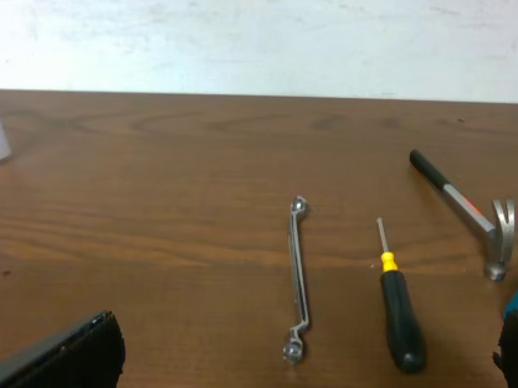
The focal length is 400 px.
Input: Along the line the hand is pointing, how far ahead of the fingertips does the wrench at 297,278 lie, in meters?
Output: 0.186 m
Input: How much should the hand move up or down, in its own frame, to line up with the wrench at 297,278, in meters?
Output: down by 0.117 m
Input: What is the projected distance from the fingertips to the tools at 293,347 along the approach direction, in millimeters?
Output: 122 mm
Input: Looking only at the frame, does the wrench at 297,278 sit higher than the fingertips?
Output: yes
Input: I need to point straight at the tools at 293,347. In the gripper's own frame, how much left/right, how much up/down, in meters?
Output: left by 0.007 m; down by 0.125 m
